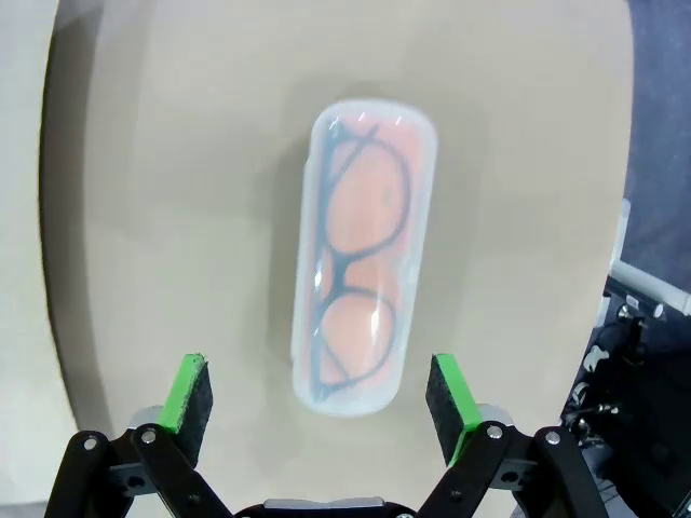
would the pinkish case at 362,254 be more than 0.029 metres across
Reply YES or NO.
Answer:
YES.
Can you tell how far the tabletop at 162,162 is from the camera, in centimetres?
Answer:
19.1 centimetres.
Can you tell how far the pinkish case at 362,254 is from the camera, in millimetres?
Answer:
193 millimetres.
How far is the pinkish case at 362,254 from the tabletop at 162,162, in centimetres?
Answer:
11.9 centimetres.
